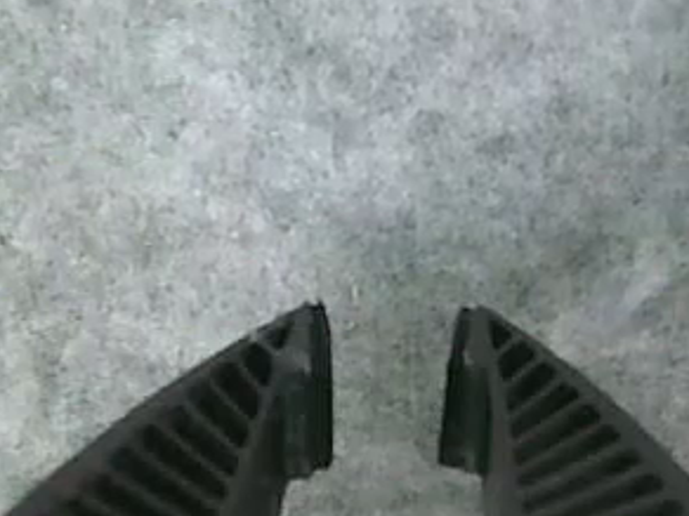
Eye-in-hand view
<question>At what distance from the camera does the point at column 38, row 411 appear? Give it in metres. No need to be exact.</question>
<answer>Approximately 0.15 metres.</answer>
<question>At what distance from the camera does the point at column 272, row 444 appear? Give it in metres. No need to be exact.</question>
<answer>Approximately 0.11 metres.</answer>
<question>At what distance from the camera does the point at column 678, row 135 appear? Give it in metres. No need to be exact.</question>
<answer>Approximately 0.15 metres.</answer>
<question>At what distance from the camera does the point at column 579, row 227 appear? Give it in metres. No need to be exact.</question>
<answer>Approximately 0.15 metres.</answer>
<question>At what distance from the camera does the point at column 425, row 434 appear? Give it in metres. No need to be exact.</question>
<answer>Approximately 0.15 metres.</answer>
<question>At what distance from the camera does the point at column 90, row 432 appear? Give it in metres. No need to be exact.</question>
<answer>Approximately 0.15 metres.</answer>
